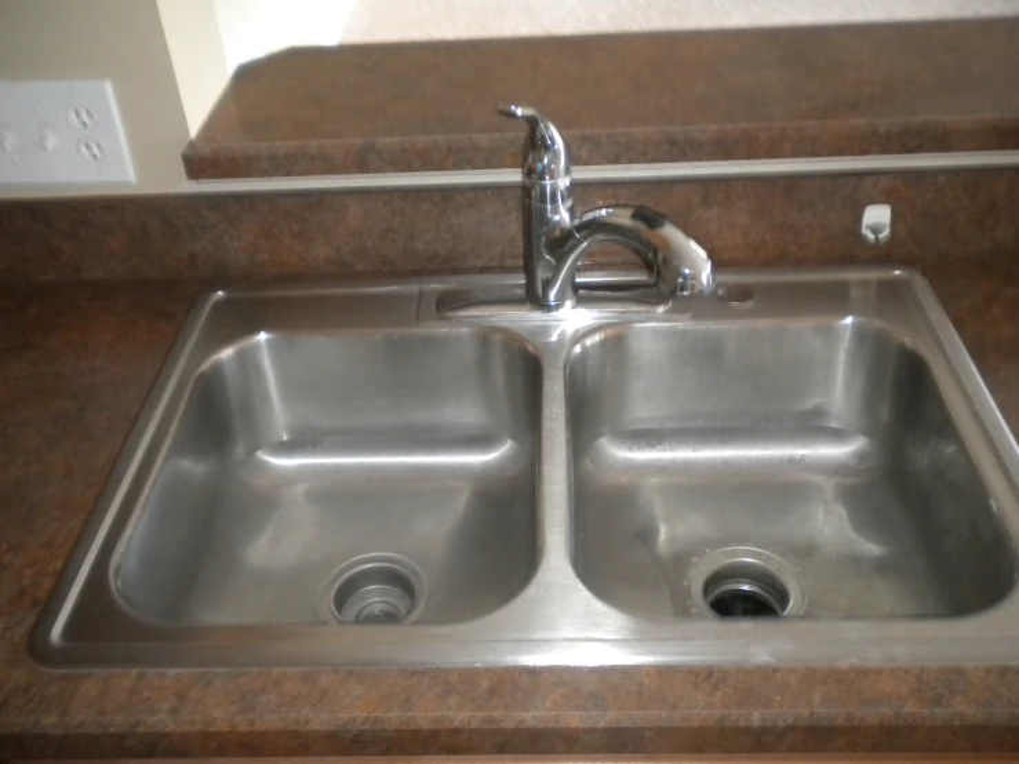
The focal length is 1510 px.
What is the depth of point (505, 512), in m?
1.487
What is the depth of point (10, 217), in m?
1.545
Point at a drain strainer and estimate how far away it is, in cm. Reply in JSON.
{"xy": [745, 585], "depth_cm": 141.9}
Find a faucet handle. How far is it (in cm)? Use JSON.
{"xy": [541, 149], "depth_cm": 137.5}
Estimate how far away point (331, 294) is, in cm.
154.5
